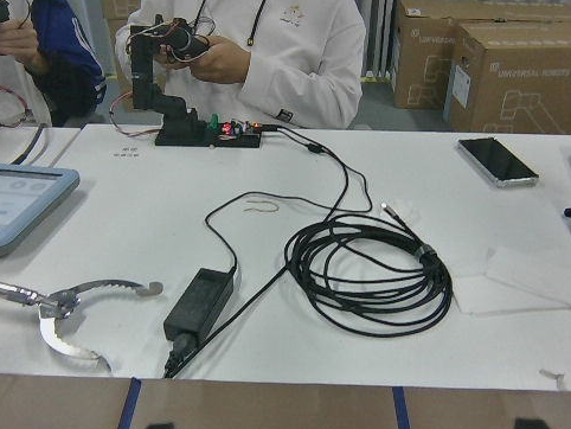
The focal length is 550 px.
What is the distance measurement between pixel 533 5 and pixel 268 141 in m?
2.499

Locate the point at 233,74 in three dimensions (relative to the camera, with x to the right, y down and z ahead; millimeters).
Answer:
(-113, -309, 1232)

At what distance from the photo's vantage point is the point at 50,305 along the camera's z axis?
2.168 feet

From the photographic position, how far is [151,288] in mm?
703

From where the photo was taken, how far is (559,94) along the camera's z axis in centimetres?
245.2

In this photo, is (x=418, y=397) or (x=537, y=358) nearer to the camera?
(x=418, y=397)

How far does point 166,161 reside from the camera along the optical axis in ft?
3.278

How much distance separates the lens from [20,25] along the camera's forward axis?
1.167 m

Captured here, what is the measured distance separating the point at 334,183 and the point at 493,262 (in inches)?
11.74

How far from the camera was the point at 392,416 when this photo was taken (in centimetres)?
46.7

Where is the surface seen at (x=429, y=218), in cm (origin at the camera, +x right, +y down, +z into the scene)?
(22.1, 0.6, 84.3)

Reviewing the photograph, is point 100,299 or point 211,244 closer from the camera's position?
point 100,299

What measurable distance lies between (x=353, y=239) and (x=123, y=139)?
527 millimetres

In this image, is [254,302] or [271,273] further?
[271,273]

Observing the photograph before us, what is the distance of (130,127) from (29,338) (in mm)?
565

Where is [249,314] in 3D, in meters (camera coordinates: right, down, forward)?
(-0.045, 0.124, 0.678)

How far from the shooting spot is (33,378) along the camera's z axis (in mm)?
505

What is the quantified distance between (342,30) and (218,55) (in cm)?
31.9

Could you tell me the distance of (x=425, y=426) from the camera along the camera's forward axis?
45.9 centimetres

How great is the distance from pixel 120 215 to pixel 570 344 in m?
0.649

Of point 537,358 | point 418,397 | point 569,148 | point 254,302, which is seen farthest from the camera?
point 569,148

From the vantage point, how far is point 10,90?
122.4 centimetres

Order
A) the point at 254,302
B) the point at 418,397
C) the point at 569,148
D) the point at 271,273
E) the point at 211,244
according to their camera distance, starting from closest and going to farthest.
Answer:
the point at 418,397, the point at 254,302, the point at 271,273, the point at 211,244, the point at 569,148
